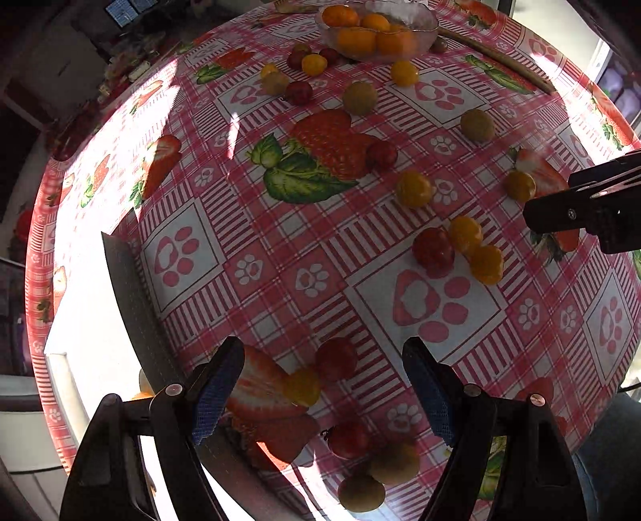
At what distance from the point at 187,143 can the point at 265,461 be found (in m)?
0.27

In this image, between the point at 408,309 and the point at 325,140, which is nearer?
the point at 408,309

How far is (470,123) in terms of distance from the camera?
12.4 cm

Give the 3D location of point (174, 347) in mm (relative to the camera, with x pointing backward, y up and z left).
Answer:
(-147, -52, 105)

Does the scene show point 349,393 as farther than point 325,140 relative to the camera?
No

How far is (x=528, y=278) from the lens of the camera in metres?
0.11

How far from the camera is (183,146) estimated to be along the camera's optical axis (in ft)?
0.62

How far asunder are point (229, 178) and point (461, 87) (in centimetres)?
22.0

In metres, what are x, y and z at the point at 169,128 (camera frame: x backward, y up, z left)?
(-0.206, 0.165, 0.174)

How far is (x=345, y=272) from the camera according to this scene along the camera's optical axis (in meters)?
0.14

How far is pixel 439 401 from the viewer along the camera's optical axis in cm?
7.1

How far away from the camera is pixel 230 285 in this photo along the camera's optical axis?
0.15 meters

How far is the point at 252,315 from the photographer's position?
0.14 m

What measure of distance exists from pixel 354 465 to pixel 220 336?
0.374ft

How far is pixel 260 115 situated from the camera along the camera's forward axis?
0.18 metres

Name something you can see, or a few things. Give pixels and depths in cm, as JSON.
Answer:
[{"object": "worktop", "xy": [281, 249], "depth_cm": 14.7}, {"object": "small round red fruit", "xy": [335, 358], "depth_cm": 11.4}]

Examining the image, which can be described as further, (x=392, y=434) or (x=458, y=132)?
(x=458, y=132)

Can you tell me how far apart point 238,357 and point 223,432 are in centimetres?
7.6
